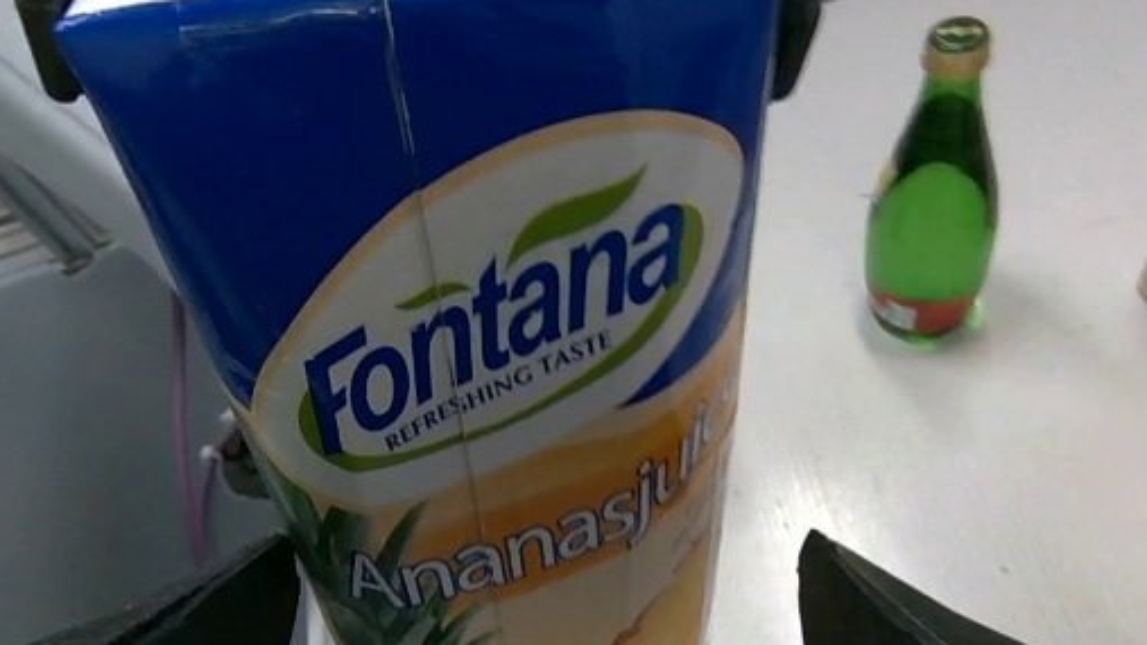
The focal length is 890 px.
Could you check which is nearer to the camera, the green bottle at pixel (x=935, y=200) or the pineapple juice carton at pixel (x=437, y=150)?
pineapple juice carton
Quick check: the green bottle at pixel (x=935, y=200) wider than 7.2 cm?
Nope.
